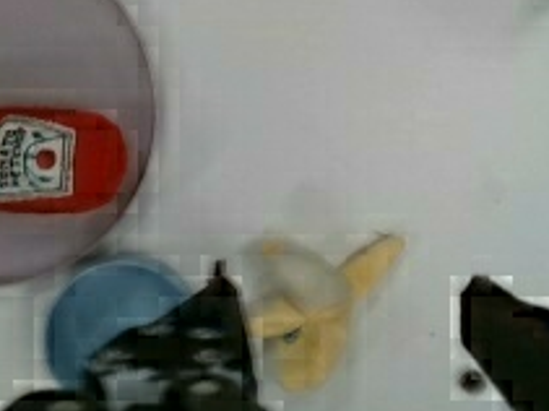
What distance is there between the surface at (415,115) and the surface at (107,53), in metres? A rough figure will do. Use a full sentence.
The real-world distance between the surface at (415,115) and the surface at (107,53) is approximately 0.23 m.

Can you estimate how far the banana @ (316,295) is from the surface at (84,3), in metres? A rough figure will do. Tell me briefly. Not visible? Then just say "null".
Straight-line distance, the surface at (84,3) to the banana @ (316,295): 0.27 m.

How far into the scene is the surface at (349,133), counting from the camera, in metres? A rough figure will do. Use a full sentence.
Relative to the camera, the surface at (349,133) sits at a depth of 0.59 m.

